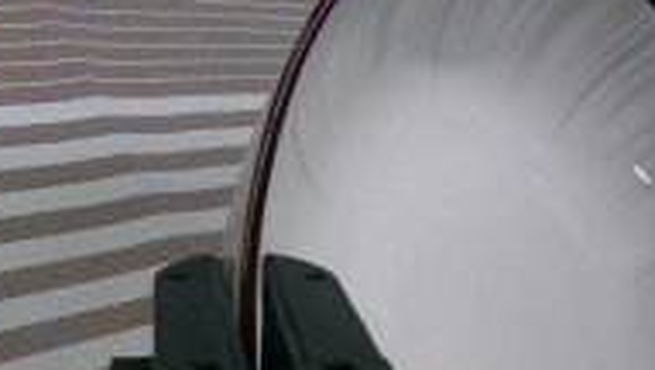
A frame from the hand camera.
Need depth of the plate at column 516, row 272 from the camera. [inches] 7.7 inches
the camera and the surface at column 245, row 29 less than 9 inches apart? no
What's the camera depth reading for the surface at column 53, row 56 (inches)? 13.1 inches
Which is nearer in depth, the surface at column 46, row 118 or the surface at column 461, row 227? the surface at column 461, row 227
